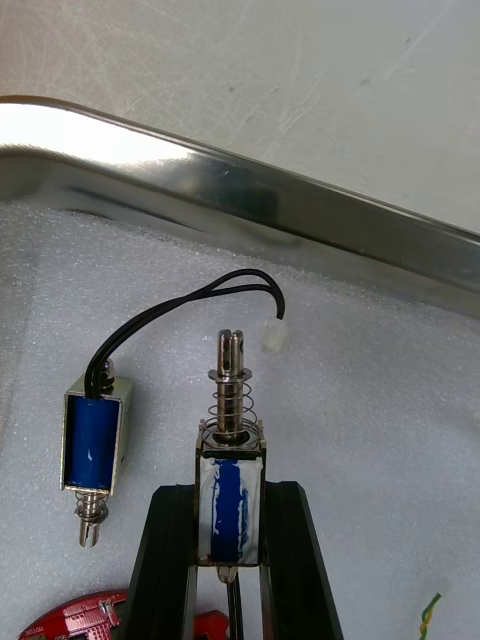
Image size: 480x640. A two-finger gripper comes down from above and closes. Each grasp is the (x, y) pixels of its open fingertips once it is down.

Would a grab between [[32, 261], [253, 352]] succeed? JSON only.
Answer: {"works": false, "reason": "slips"}

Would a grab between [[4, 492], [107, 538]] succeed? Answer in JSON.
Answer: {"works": false, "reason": "slips"}

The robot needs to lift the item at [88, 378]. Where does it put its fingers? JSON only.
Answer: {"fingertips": [[31, 394], [168, 437]]}

